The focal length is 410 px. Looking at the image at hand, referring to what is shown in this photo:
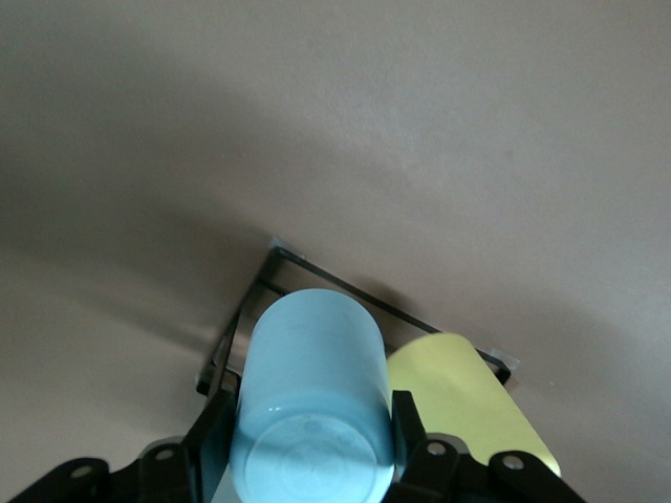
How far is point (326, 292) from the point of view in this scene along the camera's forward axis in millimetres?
206

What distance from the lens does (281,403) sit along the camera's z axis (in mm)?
133

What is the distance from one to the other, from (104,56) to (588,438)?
50.8cm

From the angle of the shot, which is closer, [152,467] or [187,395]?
[152,467]

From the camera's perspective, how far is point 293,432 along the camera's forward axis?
0.131m

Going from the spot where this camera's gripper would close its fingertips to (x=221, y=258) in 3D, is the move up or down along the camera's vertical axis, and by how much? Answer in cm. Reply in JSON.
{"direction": "up", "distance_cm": 6.1}

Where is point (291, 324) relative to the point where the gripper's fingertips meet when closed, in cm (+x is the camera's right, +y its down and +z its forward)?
(-1.0, -3.2, 1.6)

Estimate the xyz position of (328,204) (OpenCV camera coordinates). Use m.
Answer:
(-0.007, -0.036, 0.289)

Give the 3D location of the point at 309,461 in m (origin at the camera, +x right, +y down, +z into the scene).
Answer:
(-0.009, 0.067, 0.132)

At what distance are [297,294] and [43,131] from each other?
19.7cm

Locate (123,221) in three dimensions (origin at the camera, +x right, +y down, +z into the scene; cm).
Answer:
(-14.8, -2.4, 27.7)

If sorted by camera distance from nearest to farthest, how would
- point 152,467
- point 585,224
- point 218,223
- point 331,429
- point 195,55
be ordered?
point 152,467, point 331,429, point 195,55, point 218,223, point 585,224

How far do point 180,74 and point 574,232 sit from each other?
0.306 m

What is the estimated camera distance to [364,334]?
0.182m

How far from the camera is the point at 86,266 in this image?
0.930 ft

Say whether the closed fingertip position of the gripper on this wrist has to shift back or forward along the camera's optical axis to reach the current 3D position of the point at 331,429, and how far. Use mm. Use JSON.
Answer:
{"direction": "back", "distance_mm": 34}

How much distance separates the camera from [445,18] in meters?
0.258

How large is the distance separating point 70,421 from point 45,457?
42 millimetres

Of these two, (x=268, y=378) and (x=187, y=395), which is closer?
(x=268, y=378)

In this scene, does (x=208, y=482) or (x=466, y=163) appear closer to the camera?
(x=208, y=482)

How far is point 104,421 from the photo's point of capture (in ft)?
1.069

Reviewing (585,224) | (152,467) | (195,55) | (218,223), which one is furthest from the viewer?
(585,224)

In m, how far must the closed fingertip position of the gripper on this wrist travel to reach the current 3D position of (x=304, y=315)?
0.041

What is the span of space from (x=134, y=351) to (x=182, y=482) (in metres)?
0.244

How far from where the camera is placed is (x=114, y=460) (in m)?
0.339

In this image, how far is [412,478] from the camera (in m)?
0.098

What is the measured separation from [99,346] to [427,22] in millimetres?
325
